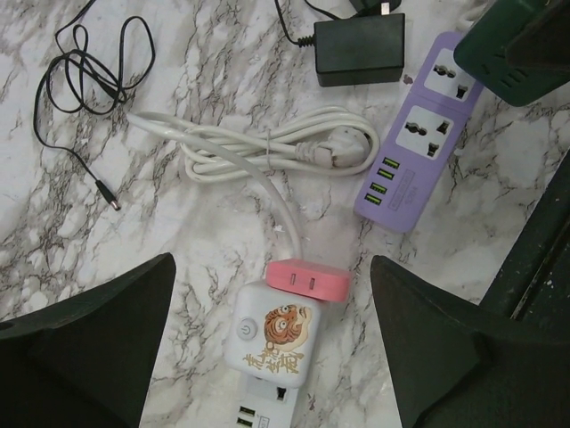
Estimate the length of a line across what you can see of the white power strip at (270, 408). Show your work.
Actual span ≈ 4.3 cm
Edges: (241, 401), (292, 414)
Span in pixels = √((292 - 241)² + (414 - 401)²) = 53 px
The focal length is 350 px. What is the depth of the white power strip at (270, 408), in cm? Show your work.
Depth = focal length × actual span / span in pixels = 350 × 4.3 / 53 = 28.4 cm
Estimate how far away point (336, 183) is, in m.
0.309
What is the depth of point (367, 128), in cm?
27.7
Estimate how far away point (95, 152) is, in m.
0.354
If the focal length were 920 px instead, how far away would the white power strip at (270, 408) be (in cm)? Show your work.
Depth = focal length × actual span / span in pixels = 920 × 4.3 / 53 = 74.6 cm
